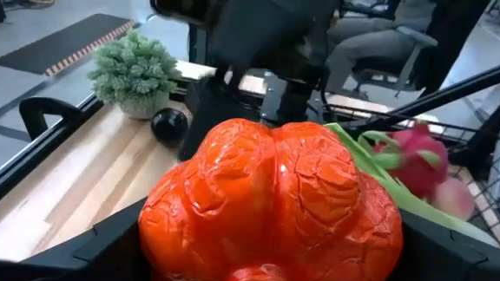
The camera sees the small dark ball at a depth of 45.1 cm.
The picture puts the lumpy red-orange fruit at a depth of 6.9 cm.
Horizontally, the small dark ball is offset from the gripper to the left.
